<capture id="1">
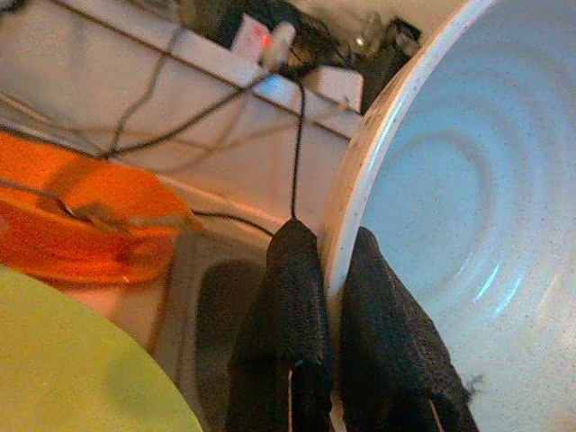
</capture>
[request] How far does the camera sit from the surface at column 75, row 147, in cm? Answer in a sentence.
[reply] I'd say 47.0 centimeters.
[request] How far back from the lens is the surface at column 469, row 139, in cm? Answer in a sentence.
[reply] I'd estimate 13.4 centimeters.
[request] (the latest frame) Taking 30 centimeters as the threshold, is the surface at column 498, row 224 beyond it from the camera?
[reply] Nope
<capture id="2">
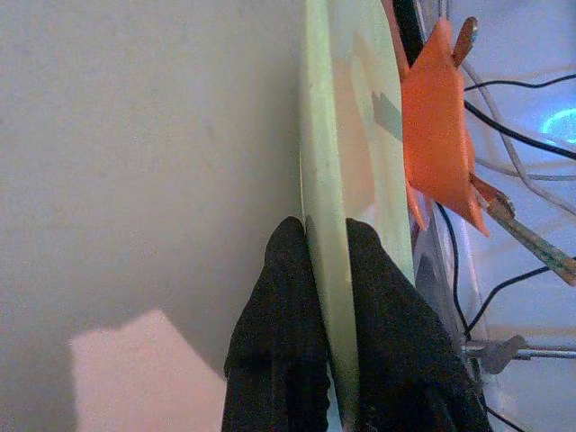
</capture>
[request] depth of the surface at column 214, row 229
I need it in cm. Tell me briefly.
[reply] Maybe 11.2 centimeters.
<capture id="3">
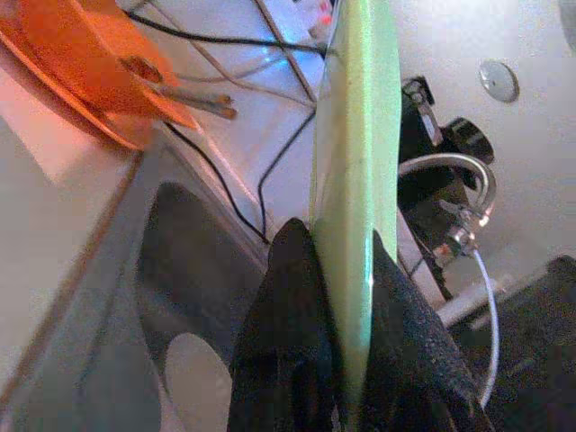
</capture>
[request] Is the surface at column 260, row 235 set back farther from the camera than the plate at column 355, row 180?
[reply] Yep
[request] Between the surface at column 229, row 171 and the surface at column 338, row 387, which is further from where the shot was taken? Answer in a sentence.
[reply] The surface at column 229, row 171 is more distant.
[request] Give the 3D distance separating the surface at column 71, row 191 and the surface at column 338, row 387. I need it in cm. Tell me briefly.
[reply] Just about 20.2 centimeters.
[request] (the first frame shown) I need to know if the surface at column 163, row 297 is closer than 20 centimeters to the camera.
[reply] Nope
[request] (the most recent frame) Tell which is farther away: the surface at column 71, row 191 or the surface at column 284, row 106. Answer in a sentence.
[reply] The surface at column 284, row 106, it's more distant.
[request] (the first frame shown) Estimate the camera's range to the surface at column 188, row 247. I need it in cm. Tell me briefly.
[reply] About 44.0 centimeters from the camera.
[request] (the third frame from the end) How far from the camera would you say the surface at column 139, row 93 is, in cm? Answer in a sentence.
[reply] That's 48.1 centimeters.
